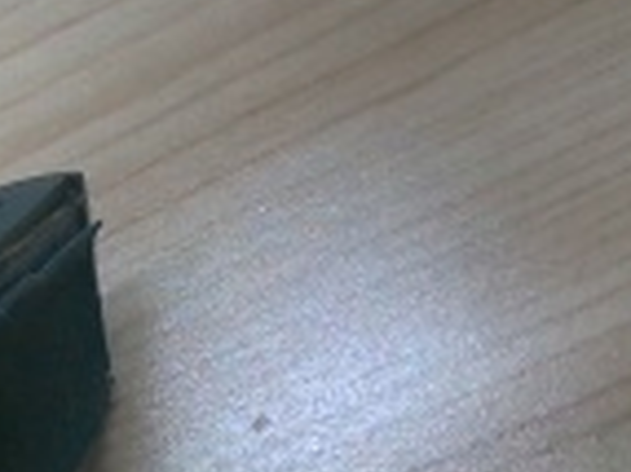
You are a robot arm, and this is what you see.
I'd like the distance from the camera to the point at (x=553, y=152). Approx. 0.113 metres
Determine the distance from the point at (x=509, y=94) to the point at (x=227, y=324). Approx. 0.044 metres
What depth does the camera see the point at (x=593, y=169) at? Approx. 0.111 metres
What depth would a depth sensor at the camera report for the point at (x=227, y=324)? Approx. 0.107 metres
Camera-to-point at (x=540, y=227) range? Approx. 0.109 metres
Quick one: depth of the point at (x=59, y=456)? Approx. 0.088 metres
